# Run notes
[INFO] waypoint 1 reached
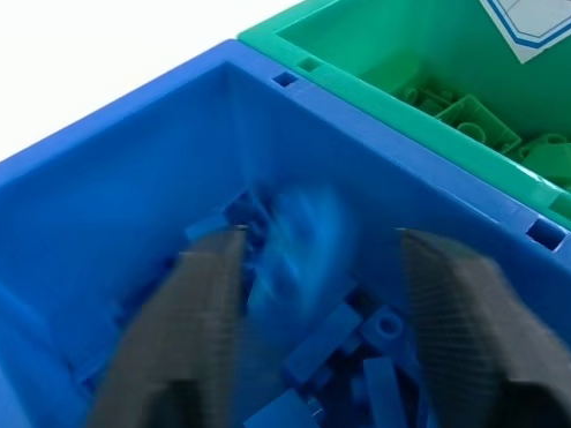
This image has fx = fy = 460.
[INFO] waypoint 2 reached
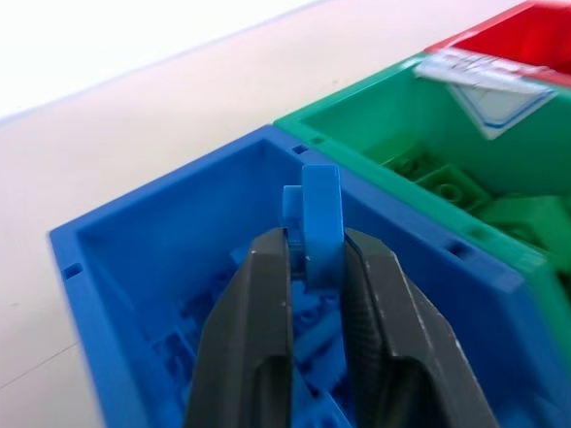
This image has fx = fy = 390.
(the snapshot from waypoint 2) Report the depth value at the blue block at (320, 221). 0.089 metres
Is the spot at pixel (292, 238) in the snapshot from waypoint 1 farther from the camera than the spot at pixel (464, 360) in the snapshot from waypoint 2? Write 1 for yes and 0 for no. 1
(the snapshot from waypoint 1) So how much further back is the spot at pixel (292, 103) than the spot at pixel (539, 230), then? 0.039 metres
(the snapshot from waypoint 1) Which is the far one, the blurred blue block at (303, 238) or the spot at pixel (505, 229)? the blurred blue block at (303, 238)
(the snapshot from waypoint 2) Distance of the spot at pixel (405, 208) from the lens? 0.145 metres
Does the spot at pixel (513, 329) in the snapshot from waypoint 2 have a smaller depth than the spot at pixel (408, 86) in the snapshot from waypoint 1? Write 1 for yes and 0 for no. 1
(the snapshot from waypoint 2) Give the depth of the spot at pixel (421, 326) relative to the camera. 0.063 metres
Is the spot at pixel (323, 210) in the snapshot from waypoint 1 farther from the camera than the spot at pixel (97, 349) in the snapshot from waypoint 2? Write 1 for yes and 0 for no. 1
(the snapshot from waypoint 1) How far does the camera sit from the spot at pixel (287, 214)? 0.174 metres
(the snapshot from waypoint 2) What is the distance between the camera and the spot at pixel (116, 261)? 0.180 metres
